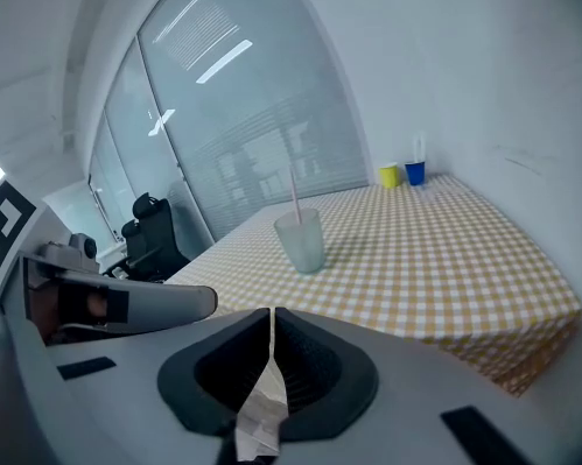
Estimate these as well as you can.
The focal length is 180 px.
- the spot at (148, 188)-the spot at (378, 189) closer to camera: the spot at (378, 189)
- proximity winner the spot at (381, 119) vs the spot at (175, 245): the spot at (381, 119)
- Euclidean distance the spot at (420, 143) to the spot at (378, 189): 20.9 cm
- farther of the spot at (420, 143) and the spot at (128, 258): the spot at (128, 258)
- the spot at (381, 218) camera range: 39.7 cm
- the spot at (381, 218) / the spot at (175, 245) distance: 131.6 cm
